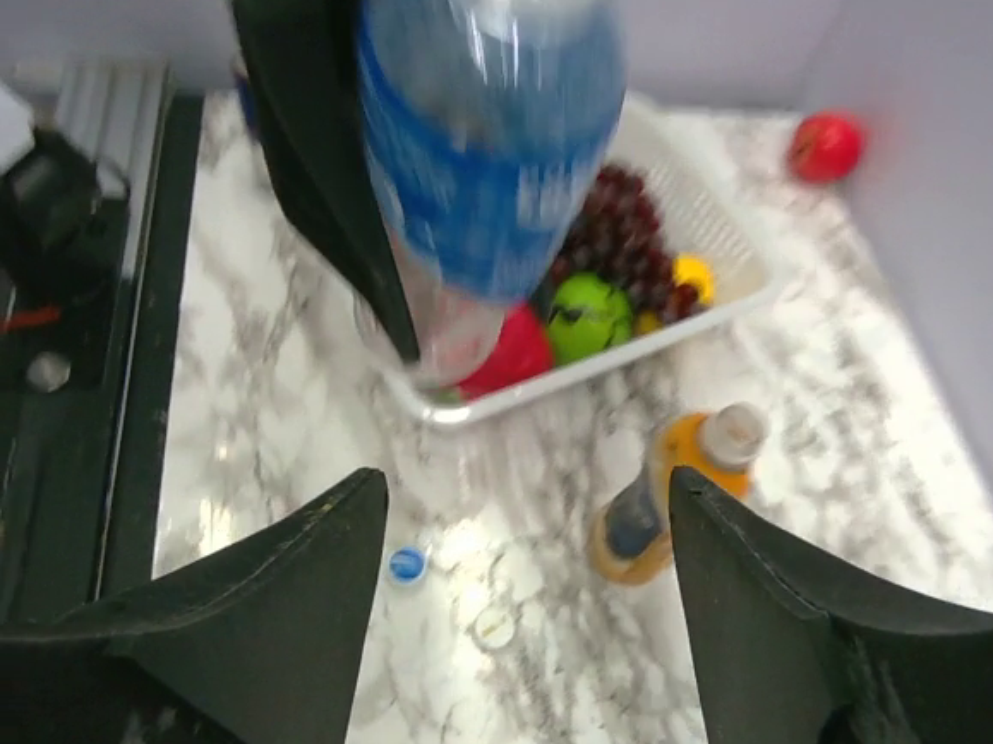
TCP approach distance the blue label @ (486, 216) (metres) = 0.059
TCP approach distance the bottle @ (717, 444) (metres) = 0.127
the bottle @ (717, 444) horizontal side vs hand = right
